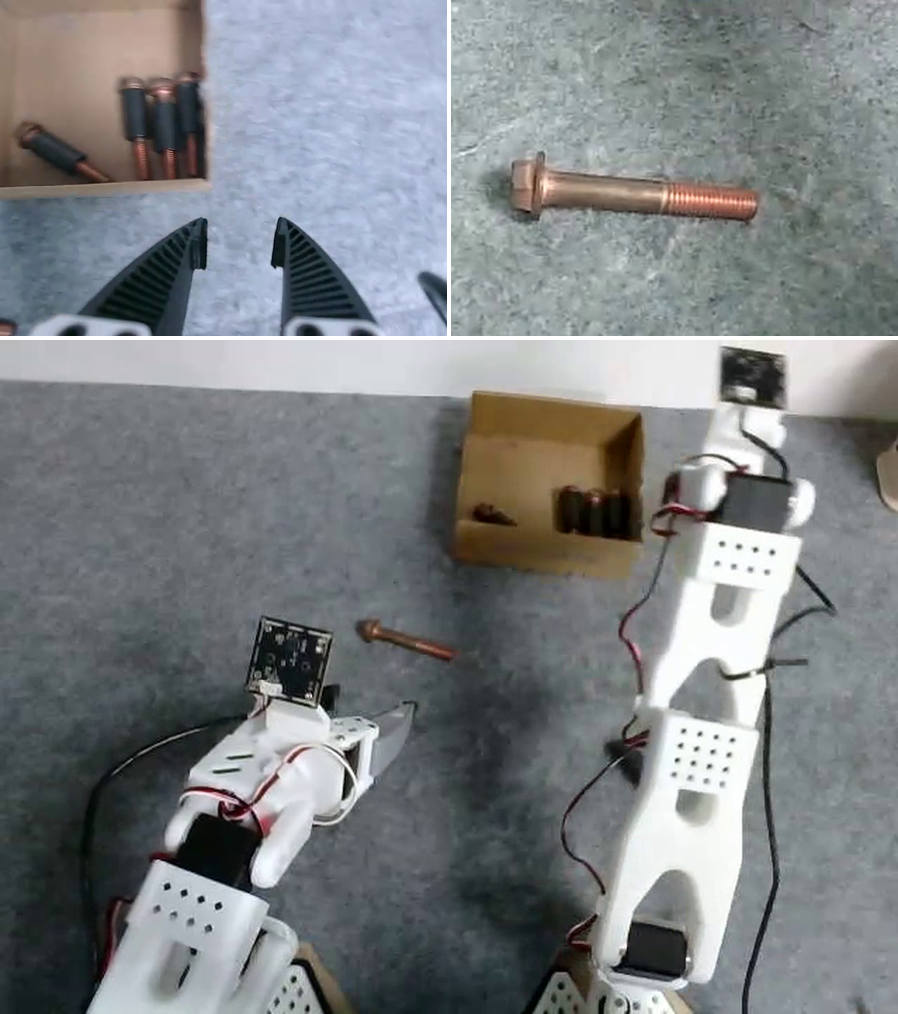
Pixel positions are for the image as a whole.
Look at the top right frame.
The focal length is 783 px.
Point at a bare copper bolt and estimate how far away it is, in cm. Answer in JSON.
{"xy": [631, 192], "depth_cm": 23.6}
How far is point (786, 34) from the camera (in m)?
0.28
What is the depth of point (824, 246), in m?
0.24
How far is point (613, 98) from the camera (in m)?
0.26
